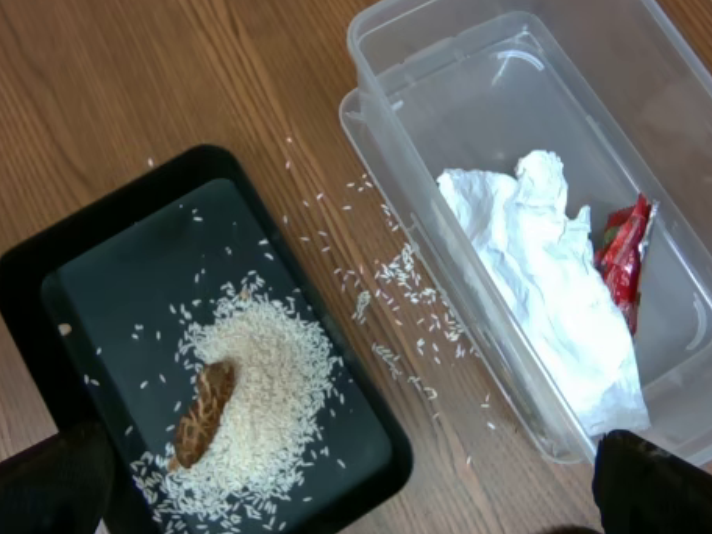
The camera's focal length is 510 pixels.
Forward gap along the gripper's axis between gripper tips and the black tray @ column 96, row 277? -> Around 266 millimetres forward.
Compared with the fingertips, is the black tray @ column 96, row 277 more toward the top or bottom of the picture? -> The black tray @ column 96, row 277 is nearer the top of the picture than the fingertips.
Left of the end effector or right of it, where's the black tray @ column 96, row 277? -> That's left.
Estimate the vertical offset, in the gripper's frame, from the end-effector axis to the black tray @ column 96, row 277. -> Shift 97 millimetres down.
